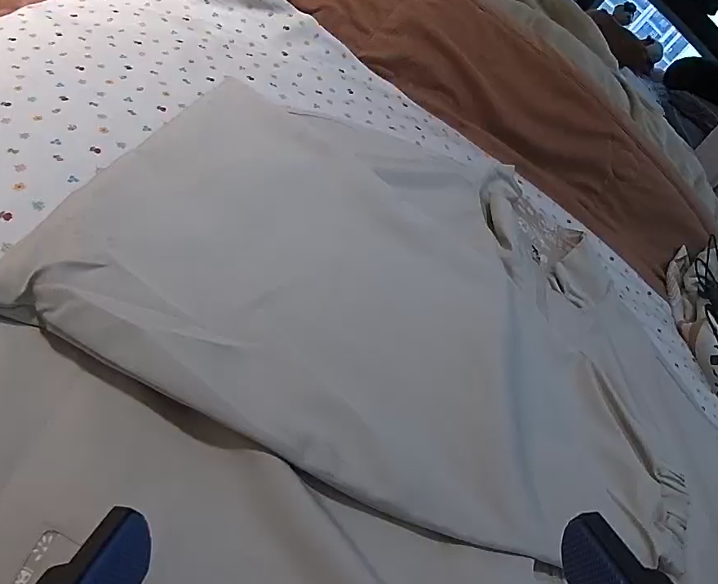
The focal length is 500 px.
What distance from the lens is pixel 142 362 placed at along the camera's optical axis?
7.24 inches

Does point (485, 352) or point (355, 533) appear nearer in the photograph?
point (355, 533)

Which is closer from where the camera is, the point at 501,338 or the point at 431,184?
the point at 501,338

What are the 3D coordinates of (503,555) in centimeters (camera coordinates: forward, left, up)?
(21.5, -7.2, -12.6)

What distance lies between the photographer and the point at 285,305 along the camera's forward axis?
25.4 centimetres

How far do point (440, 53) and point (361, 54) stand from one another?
103mm

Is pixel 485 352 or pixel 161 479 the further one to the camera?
pixel 485 352

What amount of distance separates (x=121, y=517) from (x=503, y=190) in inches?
18.82

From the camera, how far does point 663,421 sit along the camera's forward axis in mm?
408

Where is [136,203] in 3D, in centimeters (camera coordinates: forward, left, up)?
(24.4, 11.5, 4.9)

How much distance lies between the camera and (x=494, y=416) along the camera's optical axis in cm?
27.4

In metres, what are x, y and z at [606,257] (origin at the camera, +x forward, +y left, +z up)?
(0.617, -0.328, 0.055)

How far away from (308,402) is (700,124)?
74.15 inches

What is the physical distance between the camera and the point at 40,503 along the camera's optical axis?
13.6 cm

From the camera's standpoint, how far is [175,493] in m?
0.165

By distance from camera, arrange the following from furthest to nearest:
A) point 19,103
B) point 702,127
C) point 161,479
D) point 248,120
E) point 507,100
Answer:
point 702,127, point 507,100, point 248,120, point 19,103, point 161,479

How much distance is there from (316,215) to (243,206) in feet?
0.166

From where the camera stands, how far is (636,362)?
44.7 cm

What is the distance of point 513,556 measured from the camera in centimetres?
21.8

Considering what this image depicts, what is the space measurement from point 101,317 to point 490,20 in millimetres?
639

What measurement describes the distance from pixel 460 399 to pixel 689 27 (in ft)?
8.058

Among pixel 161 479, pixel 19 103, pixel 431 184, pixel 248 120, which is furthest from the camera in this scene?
pixel 431 184

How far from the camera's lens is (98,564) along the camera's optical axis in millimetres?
75
